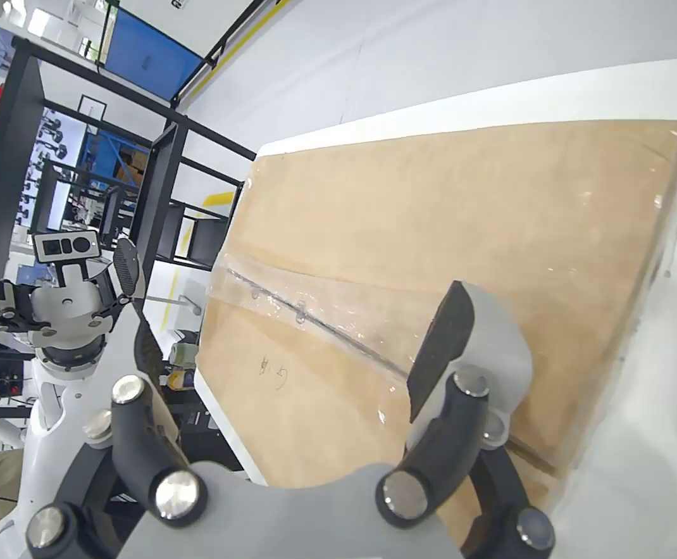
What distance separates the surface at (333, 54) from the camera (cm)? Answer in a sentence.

In this image, the depth of the surface at (333, 54) is roughly 155.4 centimetres.

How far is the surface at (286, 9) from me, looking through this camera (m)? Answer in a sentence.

The z-distance from the camera to the surface at (286, 9) is 2.030 metres.

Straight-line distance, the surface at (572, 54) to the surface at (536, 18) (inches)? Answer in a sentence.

The distance separating the surface at (572, 54) and the surface at (536, 18) is roughly 7.6 inches.

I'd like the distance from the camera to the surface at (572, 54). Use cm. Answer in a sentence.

The surface at (572, 54) lies at roughly 81.8 centimetres from the camera.

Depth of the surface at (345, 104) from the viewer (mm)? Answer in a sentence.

Relative to the camera, the surface at (345, 104) sits at a depth of 1413 millimetres.

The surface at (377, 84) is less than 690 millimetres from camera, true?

nope

